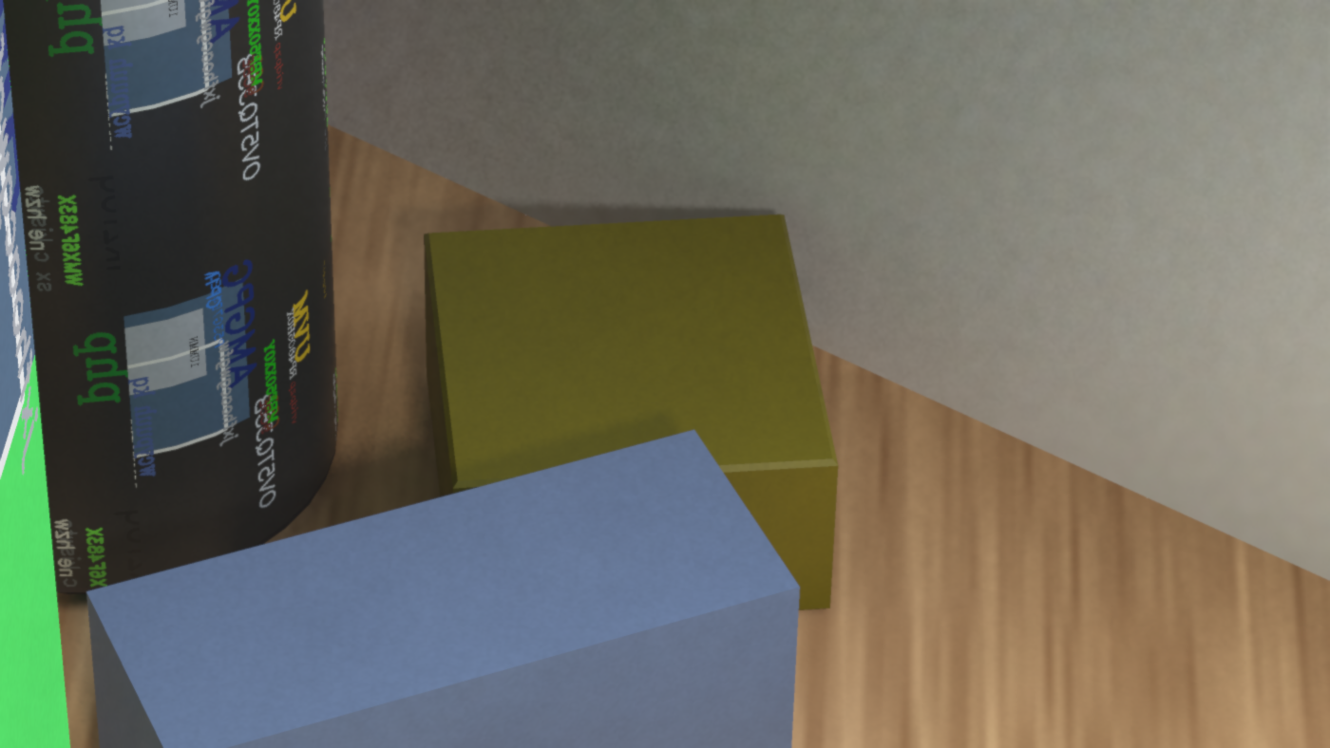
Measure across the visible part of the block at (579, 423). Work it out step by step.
Actual size: about 5.5 cm
Endpoints: (433, 431), (826, 410)
Size in the image = sqrt((826 - 433)^2 + (431 - 410)^2) = 394 px
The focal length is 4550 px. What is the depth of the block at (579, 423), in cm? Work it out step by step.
Distance = focal length * actual size / size in the image = 4550 * 5.5 / 394 = 63.5 cm
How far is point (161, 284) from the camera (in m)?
0.59
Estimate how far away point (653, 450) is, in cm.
58.5
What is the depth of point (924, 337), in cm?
65.5
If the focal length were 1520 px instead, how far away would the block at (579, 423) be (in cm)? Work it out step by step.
Distance = focal length * actual size / size in the image = 1520 * 5.5 / 394 = 21.2 cm
